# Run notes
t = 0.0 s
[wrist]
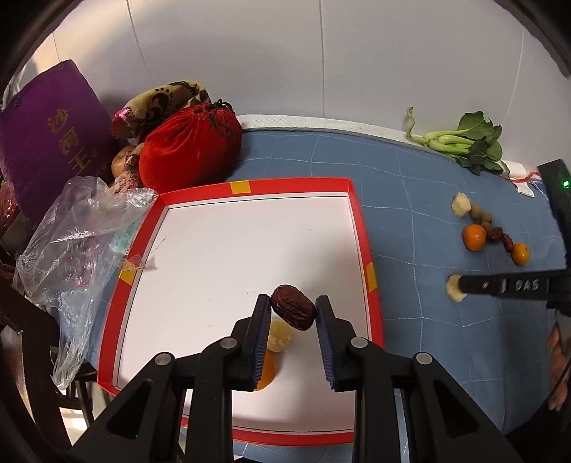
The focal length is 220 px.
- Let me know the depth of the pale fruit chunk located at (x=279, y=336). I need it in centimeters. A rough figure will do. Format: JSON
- {"value_cm": 16}
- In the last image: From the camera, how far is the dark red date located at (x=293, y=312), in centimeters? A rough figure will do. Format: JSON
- {"value_cm": 11}
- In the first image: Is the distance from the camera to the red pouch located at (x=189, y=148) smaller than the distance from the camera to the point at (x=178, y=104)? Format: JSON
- {"value": true}
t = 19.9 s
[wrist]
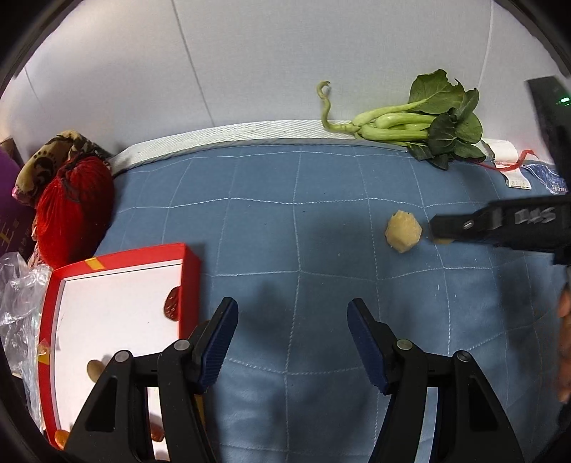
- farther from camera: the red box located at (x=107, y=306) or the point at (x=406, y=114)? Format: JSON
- {"value": "point at (x=406, y=114)"}
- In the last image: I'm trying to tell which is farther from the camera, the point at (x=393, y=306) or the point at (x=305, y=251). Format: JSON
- {"value": "point at (x=305, y=251)"}
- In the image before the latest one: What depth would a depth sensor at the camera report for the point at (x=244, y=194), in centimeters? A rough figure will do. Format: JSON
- {"value_cm": 26}
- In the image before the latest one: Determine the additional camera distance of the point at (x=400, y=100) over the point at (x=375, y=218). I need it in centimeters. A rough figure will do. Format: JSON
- {"value_cm": 5}
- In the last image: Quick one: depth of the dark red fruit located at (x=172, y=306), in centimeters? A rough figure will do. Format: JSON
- {"value_cm": 14}
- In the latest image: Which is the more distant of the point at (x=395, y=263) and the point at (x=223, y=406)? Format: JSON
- {"value": "point at (x=395, y=263)"}
